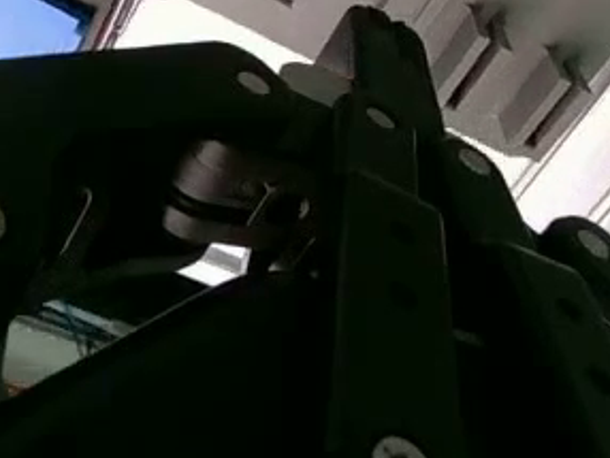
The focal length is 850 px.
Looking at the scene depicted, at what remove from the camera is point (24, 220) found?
0.258 feet

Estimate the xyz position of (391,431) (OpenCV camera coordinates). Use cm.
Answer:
(0.7, 1.6, 7.0)

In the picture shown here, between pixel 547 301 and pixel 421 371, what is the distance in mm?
23

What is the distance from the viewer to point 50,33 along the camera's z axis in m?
0.16

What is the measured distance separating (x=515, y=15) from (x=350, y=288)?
0.25 meters

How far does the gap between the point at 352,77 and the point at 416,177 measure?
0.03m

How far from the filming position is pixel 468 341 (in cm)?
9.7

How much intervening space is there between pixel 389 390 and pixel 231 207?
0.05 metres

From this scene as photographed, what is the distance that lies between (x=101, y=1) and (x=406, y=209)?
86 mm

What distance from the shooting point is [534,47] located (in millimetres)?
317

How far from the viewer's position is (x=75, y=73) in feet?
0.33

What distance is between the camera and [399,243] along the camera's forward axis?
92 millimetres

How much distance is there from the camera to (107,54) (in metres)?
0.10

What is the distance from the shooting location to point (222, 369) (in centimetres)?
7.9

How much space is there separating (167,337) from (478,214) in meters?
0.05

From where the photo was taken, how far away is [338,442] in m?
0.07

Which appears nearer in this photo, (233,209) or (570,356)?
(570,356)

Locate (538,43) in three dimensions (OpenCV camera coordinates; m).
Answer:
(0.089, -0.071, 0.316)

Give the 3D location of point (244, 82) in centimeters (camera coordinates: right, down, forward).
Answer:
(-0.8, -2.0, 11.3)
